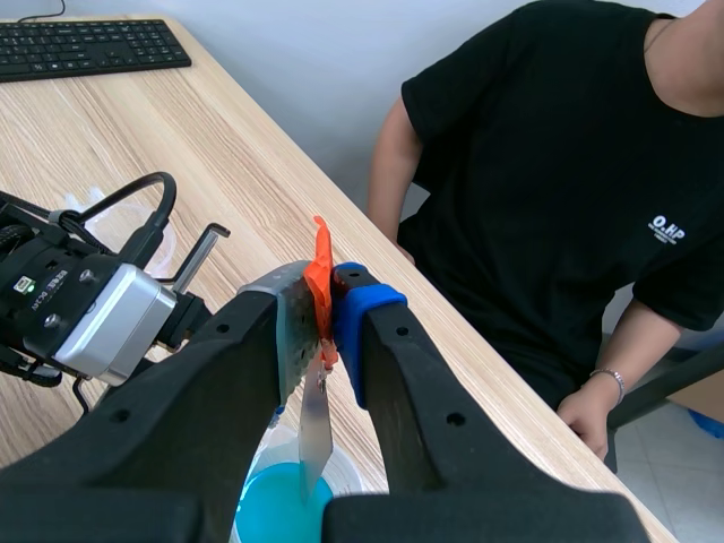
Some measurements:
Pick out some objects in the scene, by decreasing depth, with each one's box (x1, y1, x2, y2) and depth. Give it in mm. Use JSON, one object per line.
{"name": "black t-shirt", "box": [399, 0, 724, 404], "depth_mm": 623}
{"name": "black keyboard", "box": [0, 20, 191, 83], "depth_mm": 595}
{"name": "clear plastic cup", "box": [64, 188, 176, 278], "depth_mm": 486}
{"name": "clear plastic cup", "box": [230, 425, 364, 543], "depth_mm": 381}

